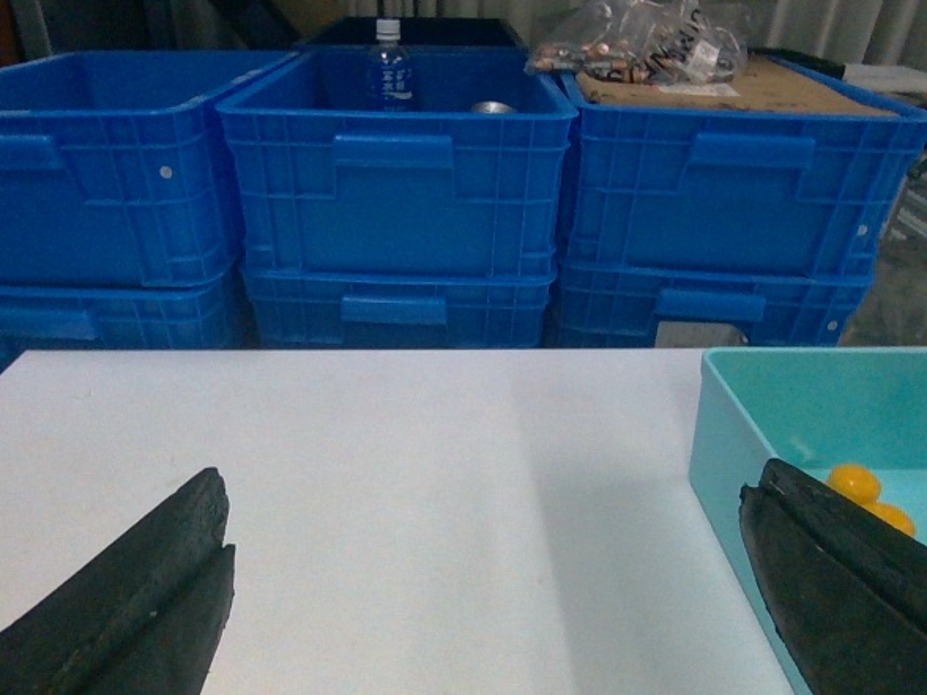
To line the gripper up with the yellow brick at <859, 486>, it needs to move 235 millimetres to the right.
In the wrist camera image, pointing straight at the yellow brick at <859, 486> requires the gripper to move down.
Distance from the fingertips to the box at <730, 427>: 318 millimetres.
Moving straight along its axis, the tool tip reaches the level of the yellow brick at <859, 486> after 193 millimetres.
